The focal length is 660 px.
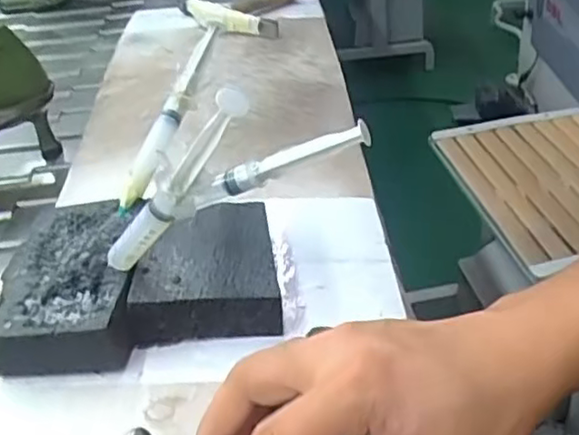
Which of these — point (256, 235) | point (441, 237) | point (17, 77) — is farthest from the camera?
point (441, 237)

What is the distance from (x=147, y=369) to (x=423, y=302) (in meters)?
0.983

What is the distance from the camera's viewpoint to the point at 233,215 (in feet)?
1.455

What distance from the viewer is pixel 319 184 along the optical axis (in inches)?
20.70

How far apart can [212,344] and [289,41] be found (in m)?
0.457

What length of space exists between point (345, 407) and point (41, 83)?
532 millimetres

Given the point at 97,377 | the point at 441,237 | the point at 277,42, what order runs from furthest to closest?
the point at 441,237
the point at 277,42
the point at 97,377

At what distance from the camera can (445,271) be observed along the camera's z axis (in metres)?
1.399

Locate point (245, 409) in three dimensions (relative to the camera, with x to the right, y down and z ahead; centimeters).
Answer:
(-1.9, 8.5, 29.4)

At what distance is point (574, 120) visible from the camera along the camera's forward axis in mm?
1059

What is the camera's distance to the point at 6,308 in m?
0.384

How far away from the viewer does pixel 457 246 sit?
4.550 ft

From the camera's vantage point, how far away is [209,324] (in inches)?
15.27

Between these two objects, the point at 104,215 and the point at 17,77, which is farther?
the point at 17,77

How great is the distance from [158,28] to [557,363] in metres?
0.694

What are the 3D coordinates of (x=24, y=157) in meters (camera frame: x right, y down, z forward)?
(-0.281, -0.063, 0.718)

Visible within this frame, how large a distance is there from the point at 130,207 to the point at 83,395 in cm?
13.2

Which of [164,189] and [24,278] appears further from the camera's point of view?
[24,278]

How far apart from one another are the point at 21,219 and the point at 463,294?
91.1 cm

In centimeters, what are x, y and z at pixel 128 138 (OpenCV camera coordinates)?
(-14.6, -7.2, 60.9)

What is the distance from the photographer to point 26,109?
2.190 ft

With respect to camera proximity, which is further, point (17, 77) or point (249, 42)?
point (249, 42)

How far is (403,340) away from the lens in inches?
10.98
